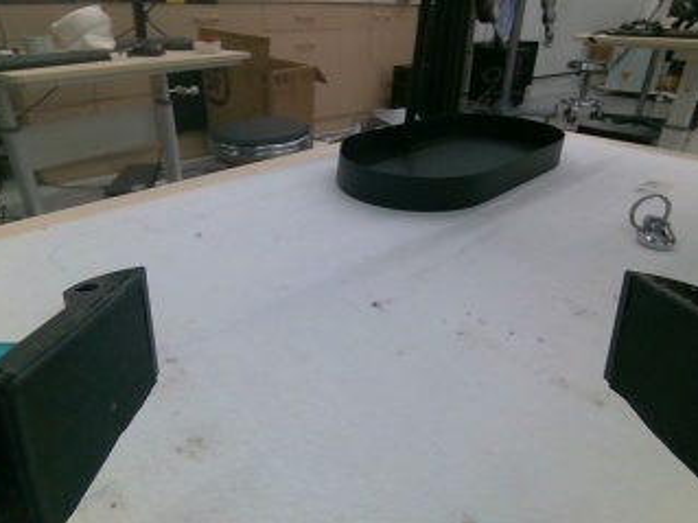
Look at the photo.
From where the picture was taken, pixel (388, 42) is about 313.5 cm away.
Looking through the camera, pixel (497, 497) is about 17.1 cm away.
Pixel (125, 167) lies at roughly 229.0 cm from the camera.
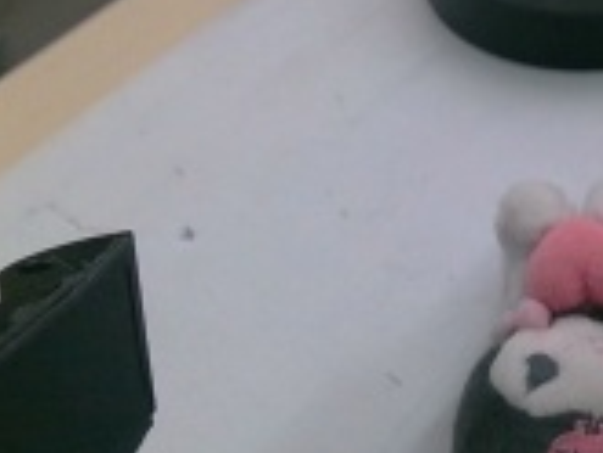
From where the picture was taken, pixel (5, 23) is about 165.8 cm away.
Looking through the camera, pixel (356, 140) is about 31.6 cm away.
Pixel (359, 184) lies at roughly 30.2 cm from the camera.
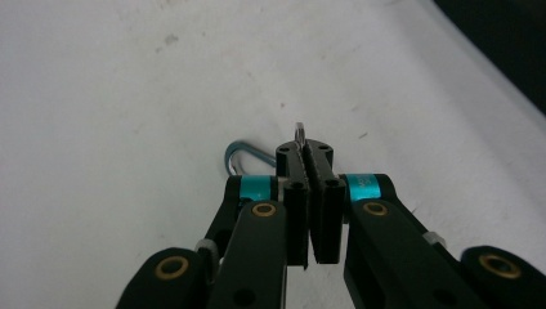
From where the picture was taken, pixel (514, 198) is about 12.2 cm away.
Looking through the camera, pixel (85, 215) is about 14.7 cm away.
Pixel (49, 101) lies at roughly 17.0 cm from the camera.
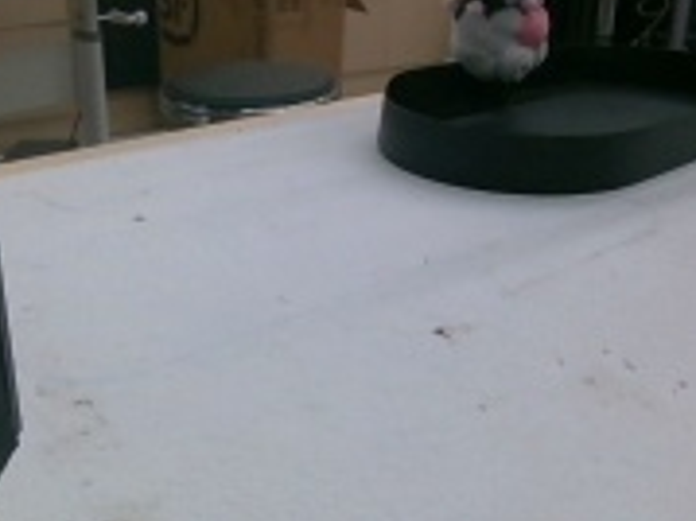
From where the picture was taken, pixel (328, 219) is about 37.5 cm away.
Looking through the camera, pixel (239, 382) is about 25.2 cm away.
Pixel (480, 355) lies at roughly 27.0 cm from the camera.
